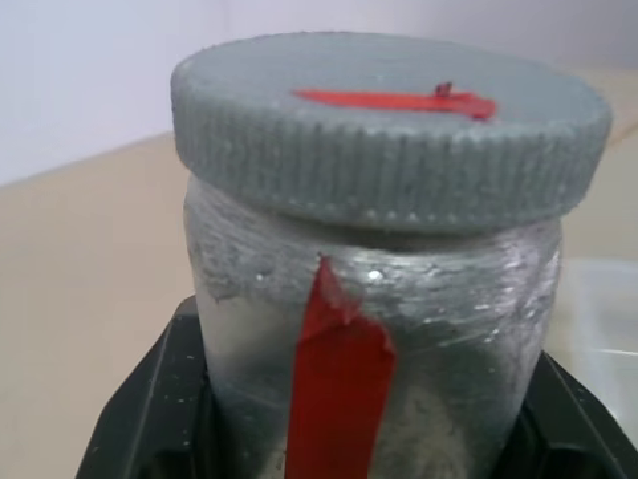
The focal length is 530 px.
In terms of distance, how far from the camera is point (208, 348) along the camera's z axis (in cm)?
6.3

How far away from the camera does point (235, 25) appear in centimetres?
63.2

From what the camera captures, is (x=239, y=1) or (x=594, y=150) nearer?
(x=594, y=150)

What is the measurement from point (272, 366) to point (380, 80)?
3.6cm

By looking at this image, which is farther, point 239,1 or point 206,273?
point 239,1

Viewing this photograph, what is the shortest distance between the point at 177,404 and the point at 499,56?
0.213 feet

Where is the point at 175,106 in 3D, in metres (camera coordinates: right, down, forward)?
(-0.016, -0.015, 0.059)

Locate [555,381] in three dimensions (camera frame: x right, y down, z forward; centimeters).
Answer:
(3.2, 1.9, 7.1)

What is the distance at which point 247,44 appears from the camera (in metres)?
0.073

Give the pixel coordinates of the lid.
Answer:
(387,121)

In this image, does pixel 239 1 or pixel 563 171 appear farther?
pixel 239 1

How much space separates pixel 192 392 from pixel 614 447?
0.051 m

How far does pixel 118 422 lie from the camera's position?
2.32 inches

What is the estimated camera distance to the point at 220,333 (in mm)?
60

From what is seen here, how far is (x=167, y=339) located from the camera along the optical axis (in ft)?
0.233

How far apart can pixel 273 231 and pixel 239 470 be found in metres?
0.033

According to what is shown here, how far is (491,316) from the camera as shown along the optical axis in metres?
0.057

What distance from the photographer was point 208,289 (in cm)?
6.0
